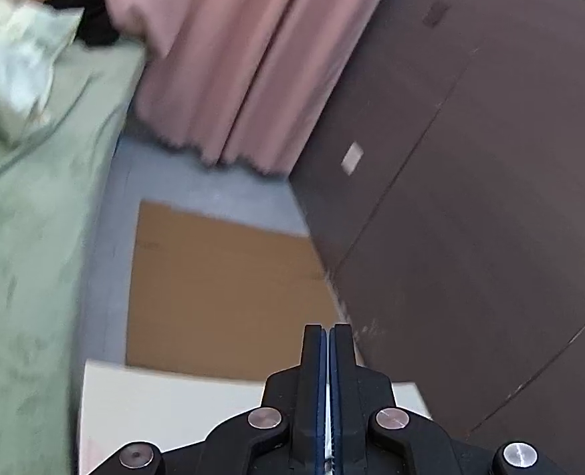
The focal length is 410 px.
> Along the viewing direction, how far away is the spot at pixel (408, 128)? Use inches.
Approximately 47.9 in.
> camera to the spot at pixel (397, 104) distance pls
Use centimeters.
The spot at pixel (397, 104) sits about 129.6 cm away.
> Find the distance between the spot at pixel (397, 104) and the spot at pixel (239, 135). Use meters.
The distance is about 0.683 m.
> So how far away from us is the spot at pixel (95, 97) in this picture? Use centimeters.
Somewhere near 84.2 cm.
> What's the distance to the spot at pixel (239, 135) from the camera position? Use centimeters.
Depth: 167.0 cm.
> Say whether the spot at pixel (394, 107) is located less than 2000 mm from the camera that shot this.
yes
